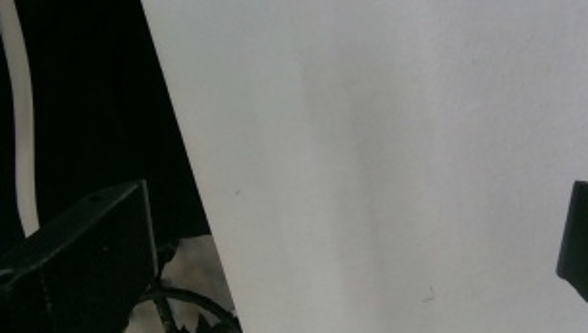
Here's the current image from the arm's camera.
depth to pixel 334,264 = 21 centimeters
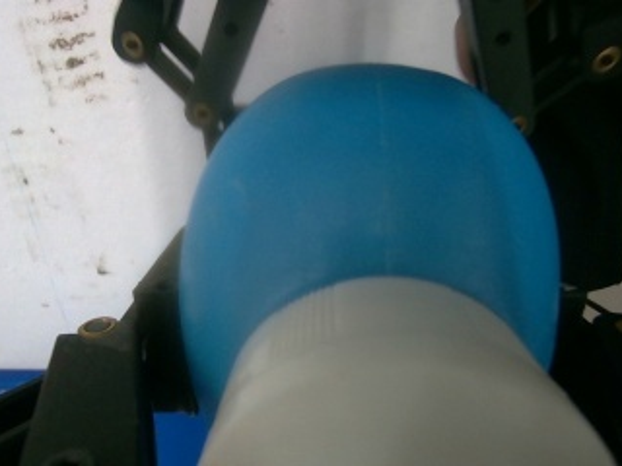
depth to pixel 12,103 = 25 centimeters
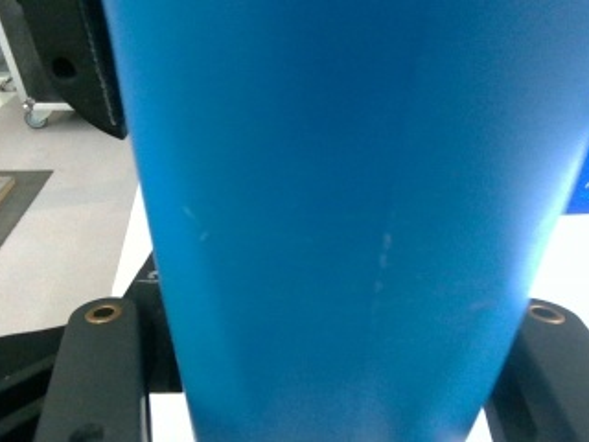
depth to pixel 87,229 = 125 centimeters
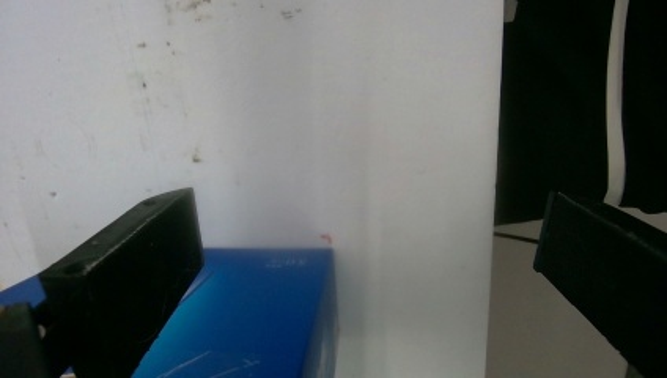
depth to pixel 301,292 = 25 centimeters
